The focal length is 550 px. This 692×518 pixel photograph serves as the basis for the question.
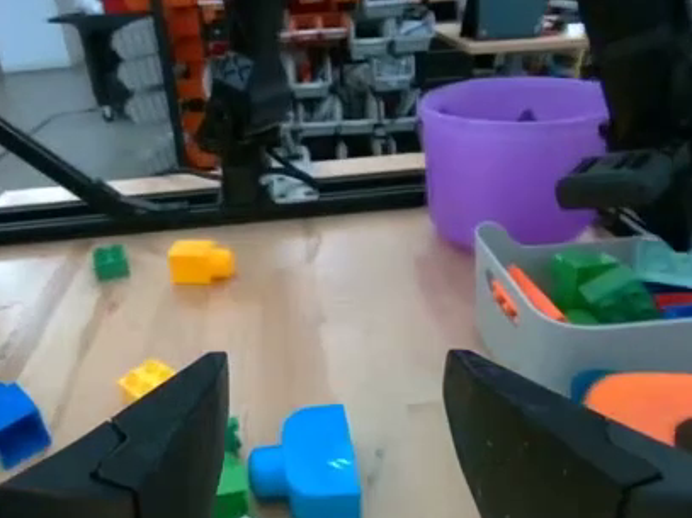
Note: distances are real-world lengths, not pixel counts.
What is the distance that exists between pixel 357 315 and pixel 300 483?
19.7cm

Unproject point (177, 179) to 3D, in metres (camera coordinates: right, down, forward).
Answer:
(-0.225, -0.106, 0.715)

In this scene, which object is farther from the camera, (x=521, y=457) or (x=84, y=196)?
(x=84, y=196)

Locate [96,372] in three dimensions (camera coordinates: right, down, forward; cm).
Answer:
(-19.0, 8.6, 39.5)

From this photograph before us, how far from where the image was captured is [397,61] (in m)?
2.090

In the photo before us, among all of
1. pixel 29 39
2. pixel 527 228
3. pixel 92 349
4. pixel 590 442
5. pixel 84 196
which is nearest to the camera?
pixel 590 442

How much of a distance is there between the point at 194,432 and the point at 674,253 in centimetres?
41.6

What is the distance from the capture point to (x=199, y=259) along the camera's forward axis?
0.493 meters

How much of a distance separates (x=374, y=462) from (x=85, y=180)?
0.441 meters

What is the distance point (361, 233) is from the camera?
59.0 cm

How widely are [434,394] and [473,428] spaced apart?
11.42 inches

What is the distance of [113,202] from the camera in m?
0.589

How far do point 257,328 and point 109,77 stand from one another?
3.713 meters

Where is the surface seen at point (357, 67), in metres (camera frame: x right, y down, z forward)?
(0.037, -0.727, 2.125)

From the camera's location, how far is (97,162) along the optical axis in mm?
3009

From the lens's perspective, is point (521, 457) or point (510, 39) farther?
point (510, 39)

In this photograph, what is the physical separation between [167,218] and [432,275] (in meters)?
0.300

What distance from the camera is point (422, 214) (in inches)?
24.51

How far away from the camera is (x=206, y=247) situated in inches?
19.88

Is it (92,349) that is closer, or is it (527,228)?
(92,349)

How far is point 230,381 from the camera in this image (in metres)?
0.387

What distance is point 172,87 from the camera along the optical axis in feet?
7.844

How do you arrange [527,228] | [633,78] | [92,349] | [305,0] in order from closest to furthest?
1. [633,78]
2. [92,349]
3. [527,228]
4. [305,0]
